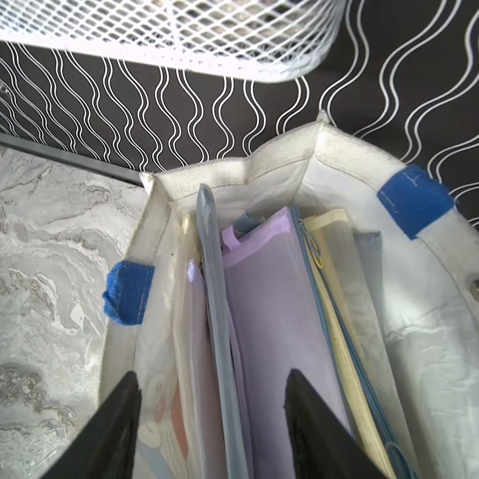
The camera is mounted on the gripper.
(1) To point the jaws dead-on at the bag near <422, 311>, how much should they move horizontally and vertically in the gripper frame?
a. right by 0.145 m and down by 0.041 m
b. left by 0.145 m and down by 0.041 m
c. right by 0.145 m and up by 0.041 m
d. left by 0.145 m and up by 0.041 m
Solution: a
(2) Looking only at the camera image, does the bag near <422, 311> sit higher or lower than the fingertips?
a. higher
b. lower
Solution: a
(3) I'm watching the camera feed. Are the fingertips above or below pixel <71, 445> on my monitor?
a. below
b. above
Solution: b
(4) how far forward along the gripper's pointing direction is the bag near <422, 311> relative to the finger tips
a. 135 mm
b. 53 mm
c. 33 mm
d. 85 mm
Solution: d
